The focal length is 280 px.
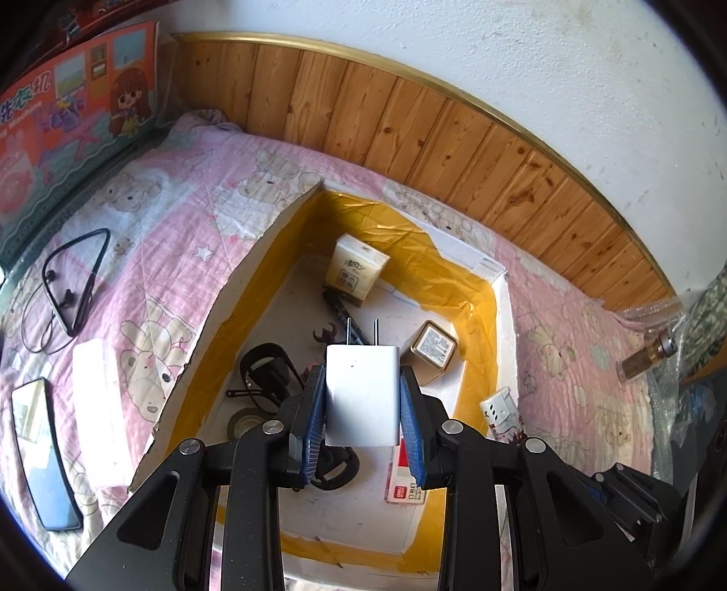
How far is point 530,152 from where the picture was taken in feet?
1.30

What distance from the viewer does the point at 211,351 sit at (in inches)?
7.12

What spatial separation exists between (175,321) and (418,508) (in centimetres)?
31.9

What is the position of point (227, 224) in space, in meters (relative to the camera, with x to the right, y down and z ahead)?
(-0.182, -0.105, 0.347)

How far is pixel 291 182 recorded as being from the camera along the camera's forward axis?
1.420 ft

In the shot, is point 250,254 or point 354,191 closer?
point 250,254

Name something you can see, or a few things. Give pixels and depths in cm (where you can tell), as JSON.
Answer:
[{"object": "tissue pack", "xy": [357, 275], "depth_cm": 29.7}, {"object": "white flat block", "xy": [98, 409]}, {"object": "neckband earphone", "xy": [73, 282]}, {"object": "white charger plug", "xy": [362, 396], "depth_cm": 10.6}, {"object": "phone", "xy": [43, 455]}, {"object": "pink quilt", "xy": [182, 218], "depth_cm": 32.7}]

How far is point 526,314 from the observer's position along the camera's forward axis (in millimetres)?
427

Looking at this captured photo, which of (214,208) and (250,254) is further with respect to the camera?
(214,208)

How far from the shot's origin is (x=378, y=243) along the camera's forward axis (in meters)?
0.30

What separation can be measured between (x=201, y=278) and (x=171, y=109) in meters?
0.50

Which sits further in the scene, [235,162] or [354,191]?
[235,162]

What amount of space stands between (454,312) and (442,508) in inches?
9.22

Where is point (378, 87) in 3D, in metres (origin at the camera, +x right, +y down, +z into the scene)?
(0.032, -0.371, 0.384)

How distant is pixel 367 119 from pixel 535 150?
32.1cm

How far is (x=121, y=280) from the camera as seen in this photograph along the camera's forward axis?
251 millimetres

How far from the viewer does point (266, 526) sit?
0.04 metres

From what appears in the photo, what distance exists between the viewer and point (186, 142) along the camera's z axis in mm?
416
